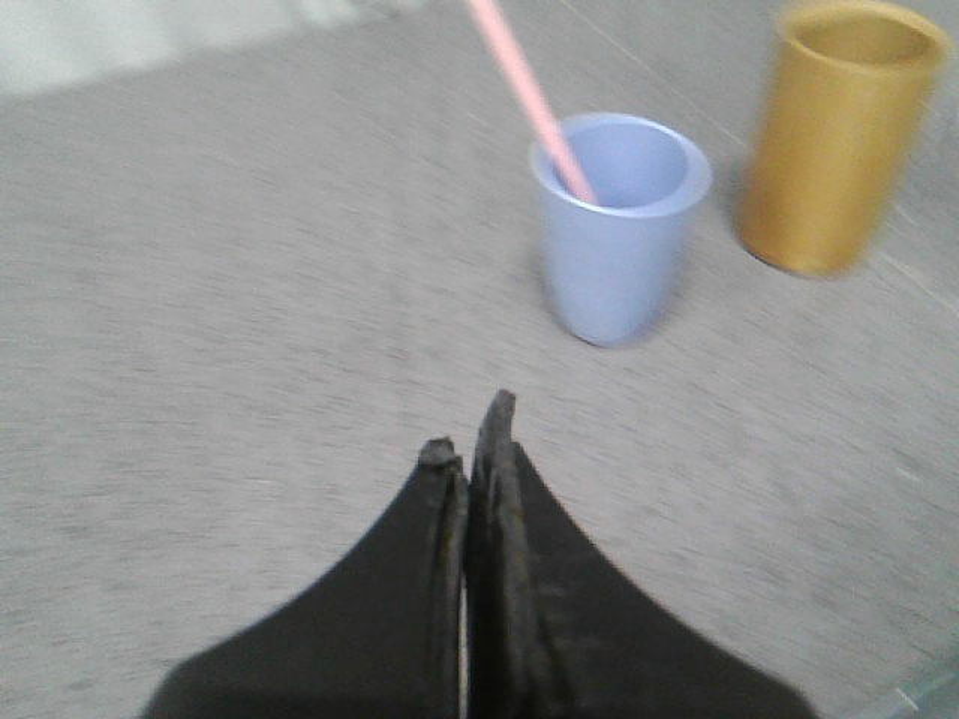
[request] Measure the blue cup at column 615, row 250 for me, longest side. (in centimetres) Roughly is fine.
[reply] 12 centimeters.
[request] How wide is the blue cup at column 615, row 250 where the fingers would close on it? (in centimetres) Roughly is fine.
[reply] 8 centimeters.
